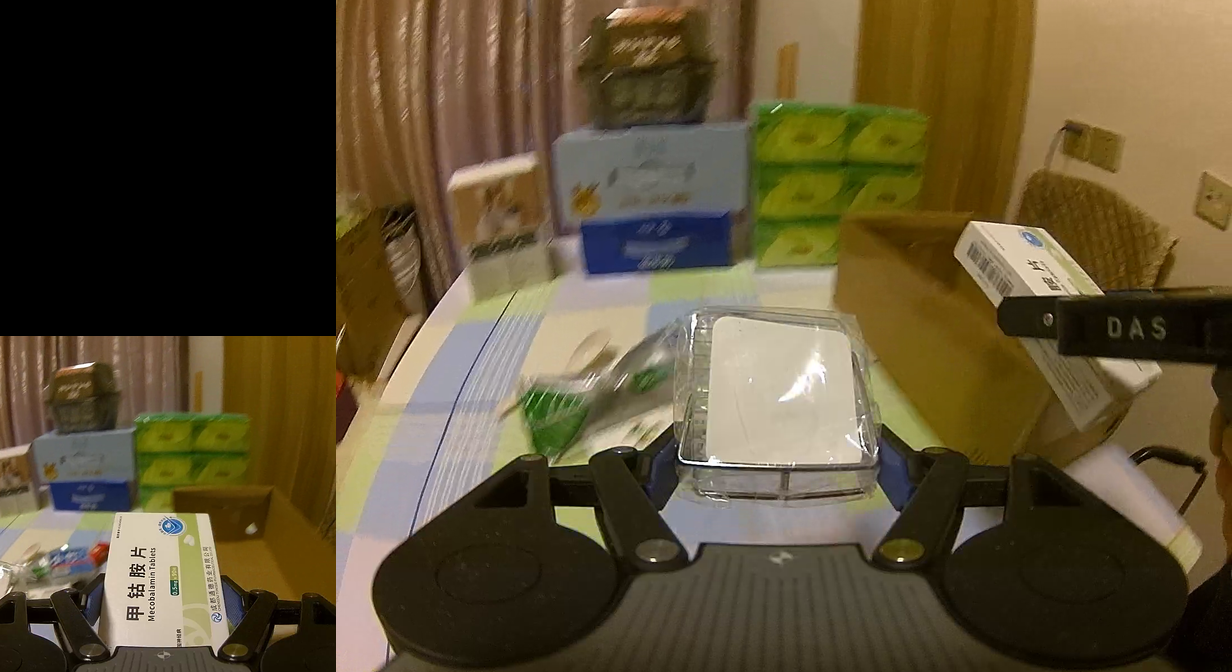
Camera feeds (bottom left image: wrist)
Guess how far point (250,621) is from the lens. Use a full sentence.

Point (250,621) is at a depth of 6.9cm.

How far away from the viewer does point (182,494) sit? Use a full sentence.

The camera is separated from point (182,494) by 46.5cm.

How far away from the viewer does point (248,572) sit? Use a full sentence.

By my estimate, point (248,572) is 43.5cm from the camera.

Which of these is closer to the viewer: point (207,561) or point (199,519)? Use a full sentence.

For point (207,561) versus point (199,519), closer to the camera is point (207,561).

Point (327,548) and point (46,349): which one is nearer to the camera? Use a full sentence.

The nearer to the camera, of point (327,548) and point (46,349), is point (327,548).

